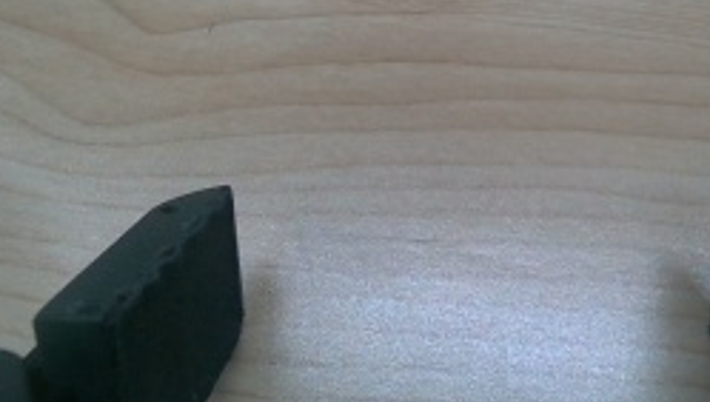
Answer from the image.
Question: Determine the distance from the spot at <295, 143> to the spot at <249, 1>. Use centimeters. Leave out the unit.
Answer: 4.0

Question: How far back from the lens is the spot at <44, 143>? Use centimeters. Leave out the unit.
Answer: 13.0

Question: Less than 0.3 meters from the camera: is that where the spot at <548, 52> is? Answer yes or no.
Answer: Yes

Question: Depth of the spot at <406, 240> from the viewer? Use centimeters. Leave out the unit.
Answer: 11.4

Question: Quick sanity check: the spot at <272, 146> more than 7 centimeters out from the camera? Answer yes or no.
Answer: Yes

